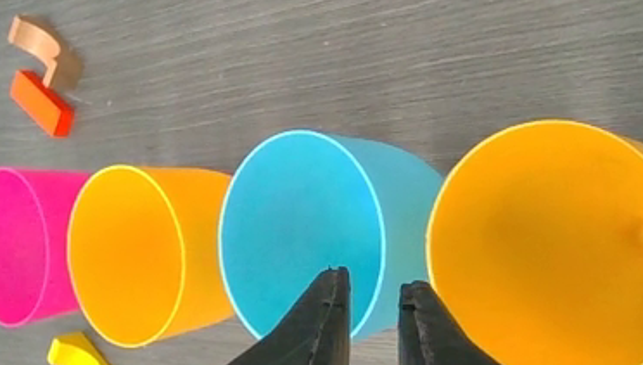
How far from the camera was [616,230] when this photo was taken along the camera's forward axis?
0.866ft

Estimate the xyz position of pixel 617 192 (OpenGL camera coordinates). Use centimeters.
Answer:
(10.4, -0.4, -25.3)

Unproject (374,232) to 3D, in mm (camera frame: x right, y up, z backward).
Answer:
(24, -23, -335)

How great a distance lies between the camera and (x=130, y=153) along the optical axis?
1.998 feet

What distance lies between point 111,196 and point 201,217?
60mm

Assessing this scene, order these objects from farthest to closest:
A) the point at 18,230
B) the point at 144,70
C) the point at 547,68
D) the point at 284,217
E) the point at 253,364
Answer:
the point at 144,70 > the point at 18,230 > the point at 547,68 > the point at 284,217 > the point at 253,364

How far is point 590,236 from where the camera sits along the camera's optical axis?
26.5 centimetres

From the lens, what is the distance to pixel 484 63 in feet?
1.350

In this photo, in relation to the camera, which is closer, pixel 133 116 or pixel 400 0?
pixel 400 0

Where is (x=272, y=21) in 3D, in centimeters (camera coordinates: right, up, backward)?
(-3.2, 10.8, -51.2)

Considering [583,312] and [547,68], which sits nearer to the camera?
[583,312]

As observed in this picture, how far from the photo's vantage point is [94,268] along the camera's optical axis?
376 mm

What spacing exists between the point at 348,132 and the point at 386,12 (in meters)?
0.077

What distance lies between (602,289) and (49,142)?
54.3cm

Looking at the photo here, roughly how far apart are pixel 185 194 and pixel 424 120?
0.533 feet

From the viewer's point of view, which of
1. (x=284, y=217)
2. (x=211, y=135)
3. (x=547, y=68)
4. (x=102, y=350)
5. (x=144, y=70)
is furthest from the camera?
(x=102, y=350)

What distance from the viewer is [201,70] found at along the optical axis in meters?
0.555

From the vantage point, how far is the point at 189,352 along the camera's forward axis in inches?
22.52

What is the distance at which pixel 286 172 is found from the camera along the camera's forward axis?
1.009ft

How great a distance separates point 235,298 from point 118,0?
387 mm

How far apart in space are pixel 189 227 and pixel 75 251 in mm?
79

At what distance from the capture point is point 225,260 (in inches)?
12.02
